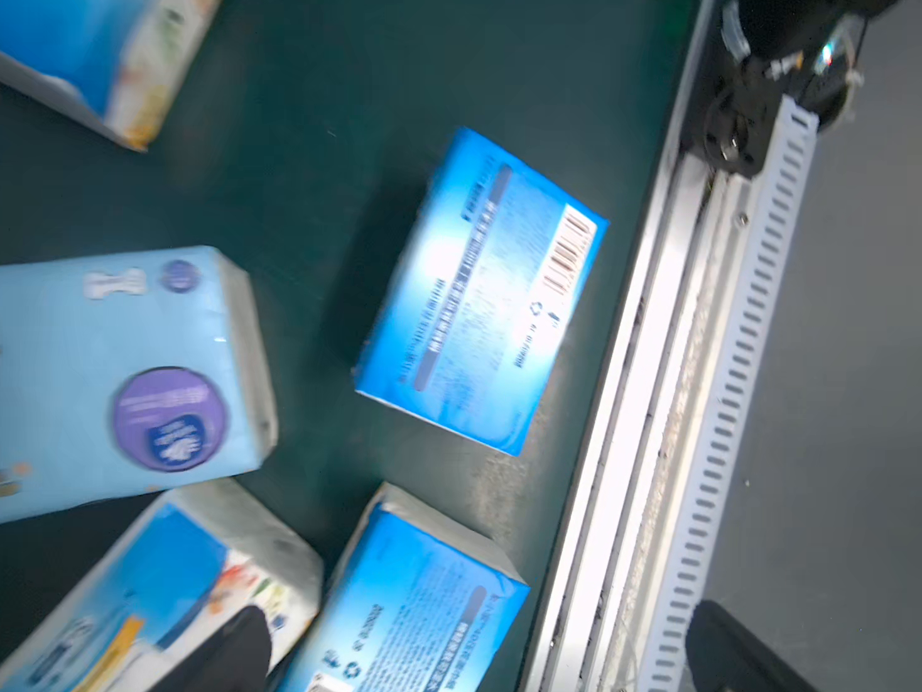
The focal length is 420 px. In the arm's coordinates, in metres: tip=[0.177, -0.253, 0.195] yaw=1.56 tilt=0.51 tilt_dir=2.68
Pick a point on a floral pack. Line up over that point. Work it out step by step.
Floral pack: at (168, 571)
Going straight down, the gripper lands at: (412, 440)
Gap right in the picture ~ -0.110 m
Gap up in the picture ~ -0.034 m
Picture right, in the arm's axes = (cos(yaw), sin(yaw)) = (cos(1.56), sin(1.56)) = (0.011, 1.000)
Picture up, in the arm's axes = (-sin(yaw), cos(yaw)) = (-1.000, 0.011)
Move = gap right * picture right + gap up * picture up = -0.110 * (0.011, 1.000) + (-0.034) * (-1.000, 0.011) = (0.033, -0.110) m
New position = tip + move = (0.177, -0.253) + (0.033, -0.110) = (0.210, -0.363) m
Length of the move = sqrt(0.033**2 + (-0.110)**2) = 0.115 m
Lined up to begin with (within 0.02 m)? 0.115 >= 0.02, so no
